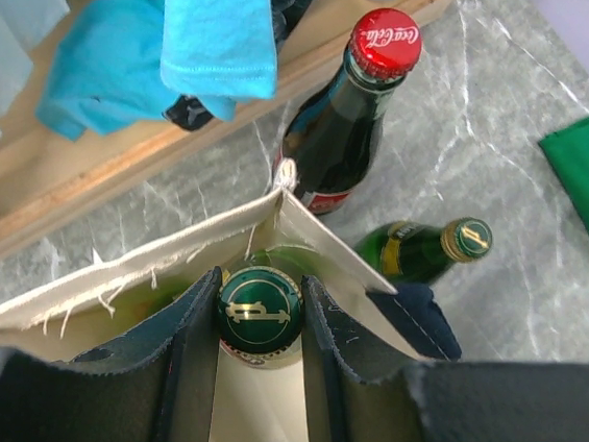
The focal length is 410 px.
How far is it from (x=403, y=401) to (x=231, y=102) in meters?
0.27

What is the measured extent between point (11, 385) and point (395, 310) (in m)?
0.15

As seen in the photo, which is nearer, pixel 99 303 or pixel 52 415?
pixel 52 415

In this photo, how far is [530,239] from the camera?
0.46 m

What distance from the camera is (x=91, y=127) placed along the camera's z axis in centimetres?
39.7

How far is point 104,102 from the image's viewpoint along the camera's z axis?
394mm

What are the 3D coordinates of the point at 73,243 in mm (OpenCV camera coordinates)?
(-219, 22, 395)

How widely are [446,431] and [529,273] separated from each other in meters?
0.49

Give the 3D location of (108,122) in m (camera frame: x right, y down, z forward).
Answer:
(-0.186, -0.098, 0.403)

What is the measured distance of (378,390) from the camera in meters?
0.03

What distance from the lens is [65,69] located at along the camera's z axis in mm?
396

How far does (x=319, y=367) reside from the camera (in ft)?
0.11

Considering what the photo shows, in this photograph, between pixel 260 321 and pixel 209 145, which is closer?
pixel 260 321

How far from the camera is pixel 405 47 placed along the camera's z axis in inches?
6.22

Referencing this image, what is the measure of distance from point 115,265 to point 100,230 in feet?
0.89

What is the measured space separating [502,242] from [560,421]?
1.543 feet

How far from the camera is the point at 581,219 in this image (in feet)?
1.56

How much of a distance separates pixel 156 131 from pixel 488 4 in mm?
432

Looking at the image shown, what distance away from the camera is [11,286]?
379 mm

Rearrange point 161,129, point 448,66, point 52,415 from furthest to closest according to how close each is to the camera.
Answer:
point 448,66 > point 161,129 > point 52,415

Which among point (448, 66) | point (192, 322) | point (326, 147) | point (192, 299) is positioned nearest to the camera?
point (192, 322)

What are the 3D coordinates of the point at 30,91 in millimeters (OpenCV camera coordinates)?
(-272, -134, 412)

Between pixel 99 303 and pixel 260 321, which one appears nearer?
pixel 260 321
